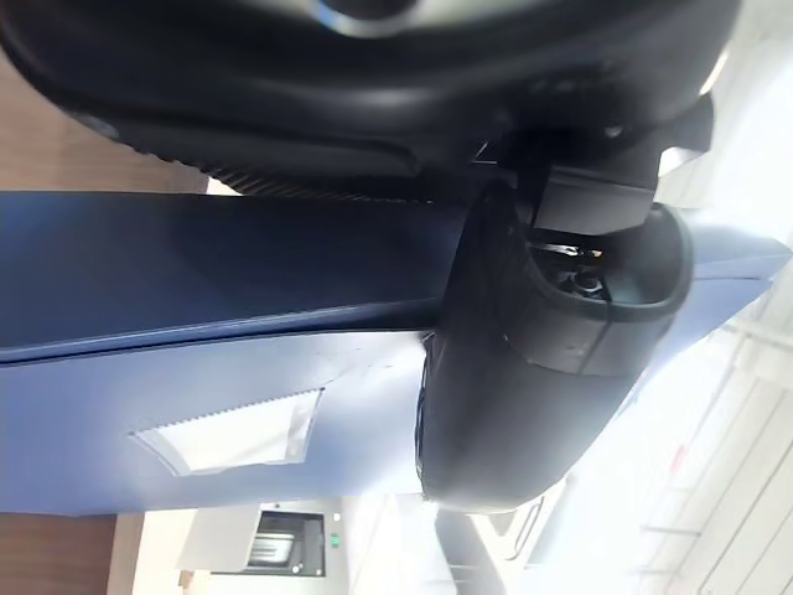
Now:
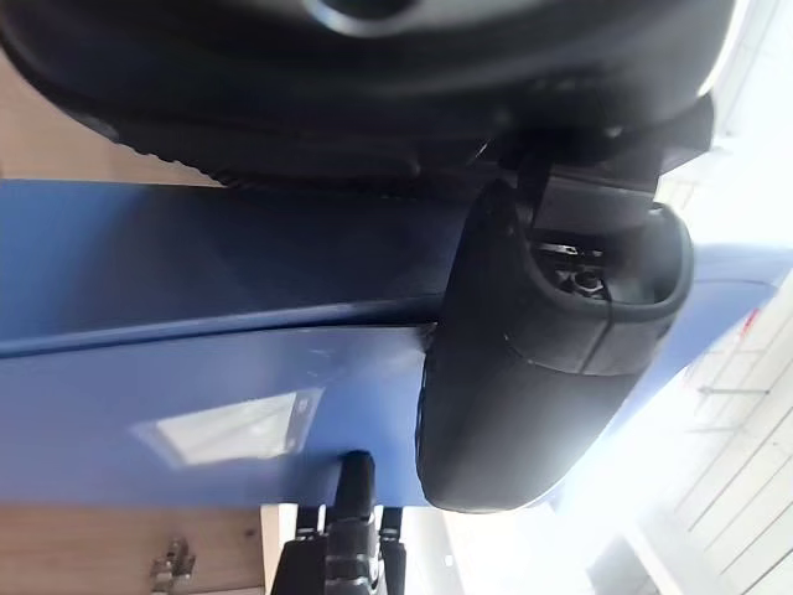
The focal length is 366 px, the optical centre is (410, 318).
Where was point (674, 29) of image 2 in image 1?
on the gripper
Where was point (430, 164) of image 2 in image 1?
on the gripper
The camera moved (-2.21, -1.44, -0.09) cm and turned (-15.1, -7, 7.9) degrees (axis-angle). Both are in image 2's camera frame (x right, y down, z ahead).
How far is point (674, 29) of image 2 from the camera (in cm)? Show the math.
Same point in image 1: it moves with the camera, so can't triangulate
Depth ≈ 4.0 cm
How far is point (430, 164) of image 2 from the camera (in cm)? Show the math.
Same point in image 1: it moves with the camera, so can't triangulate
Depth ≈ 5.5 cm
